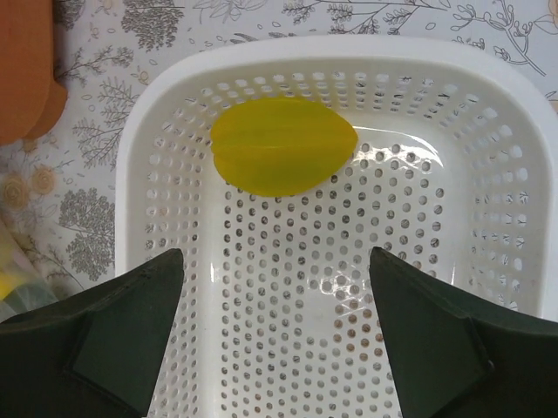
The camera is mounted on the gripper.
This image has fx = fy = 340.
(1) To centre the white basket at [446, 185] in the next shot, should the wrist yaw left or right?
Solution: Right.
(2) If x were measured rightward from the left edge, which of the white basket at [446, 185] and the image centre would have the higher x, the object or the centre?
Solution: The object.
